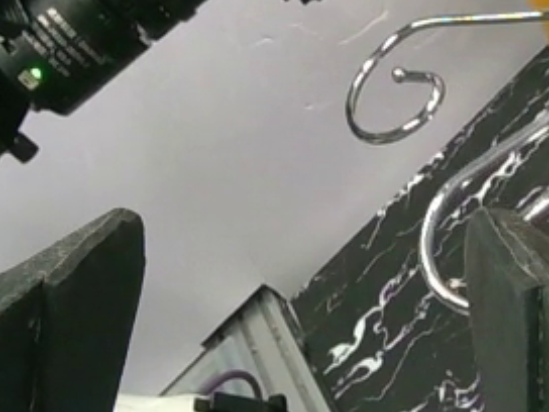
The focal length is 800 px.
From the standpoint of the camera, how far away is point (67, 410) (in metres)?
0.110

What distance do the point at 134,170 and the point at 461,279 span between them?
0.325m

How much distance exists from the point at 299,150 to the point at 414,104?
130 mm

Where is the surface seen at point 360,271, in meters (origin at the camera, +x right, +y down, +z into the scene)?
(0.085, 0.063, 0.783)

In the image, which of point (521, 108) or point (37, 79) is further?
point (521, 108)

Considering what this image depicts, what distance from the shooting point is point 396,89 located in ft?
2.635

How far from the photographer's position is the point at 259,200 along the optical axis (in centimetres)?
82.3

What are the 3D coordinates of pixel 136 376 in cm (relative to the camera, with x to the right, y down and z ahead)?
(-14.5, 18.0, 88.2)

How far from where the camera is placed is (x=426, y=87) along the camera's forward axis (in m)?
0.811

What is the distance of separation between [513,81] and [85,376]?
0.744 metres

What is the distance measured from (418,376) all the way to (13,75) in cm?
43.9

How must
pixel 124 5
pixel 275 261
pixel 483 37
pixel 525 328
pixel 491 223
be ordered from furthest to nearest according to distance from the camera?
pixel 275 261, pixel 483 37, pixel 124 5, pixel 491 223, pixel 525 328

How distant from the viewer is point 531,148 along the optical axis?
712 millimetres

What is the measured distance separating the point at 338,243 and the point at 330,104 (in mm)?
148

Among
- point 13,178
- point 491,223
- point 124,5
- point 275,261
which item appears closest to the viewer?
point 491,223

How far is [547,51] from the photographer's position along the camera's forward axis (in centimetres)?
78.2

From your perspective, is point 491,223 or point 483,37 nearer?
point 491,223

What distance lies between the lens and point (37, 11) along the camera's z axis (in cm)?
30.8

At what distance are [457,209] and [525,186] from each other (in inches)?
2.87

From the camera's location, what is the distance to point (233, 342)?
2.821 feet

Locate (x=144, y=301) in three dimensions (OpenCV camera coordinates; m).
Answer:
(-0.132, 0.097, 0.844)

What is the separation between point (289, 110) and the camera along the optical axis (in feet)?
2.582

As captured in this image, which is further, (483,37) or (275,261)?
(275,261)
